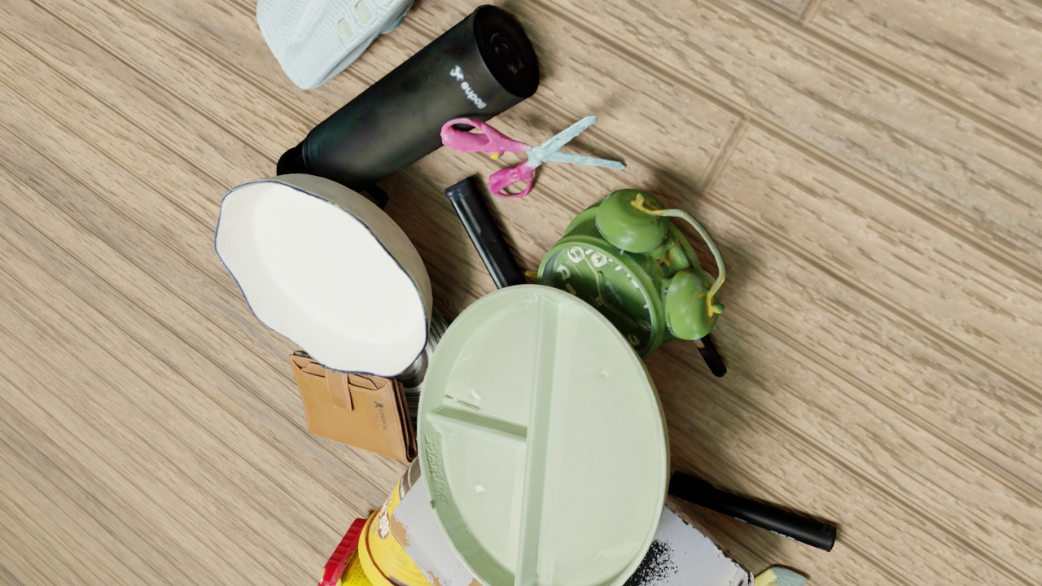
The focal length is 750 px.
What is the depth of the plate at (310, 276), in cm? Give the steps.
Edge pixels: (222, 198), (426, 342)
Physical span ≈ 21.3 cm
Apparent span = √((426 - 222)² + (342 - 198)²) = 250 px
Depth = focal length × physical span / apparent span = 750 × 21.3 / 250 = 63.9 cm
